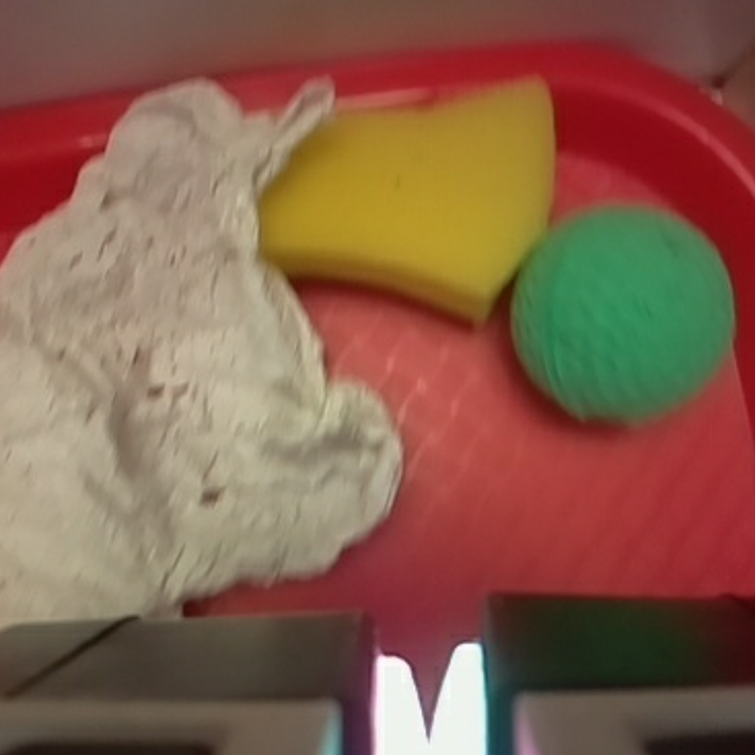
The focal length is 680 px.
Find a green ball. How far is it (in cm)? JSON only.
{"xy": [624, 311], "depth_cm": 12.2}
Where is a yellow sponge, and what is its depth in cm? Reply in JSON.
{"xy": [422, 202], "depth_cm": 13.1}
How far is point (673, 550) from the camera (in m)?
0.144
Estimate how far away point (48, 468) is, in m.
0.114
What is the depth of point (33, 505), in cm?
11.3
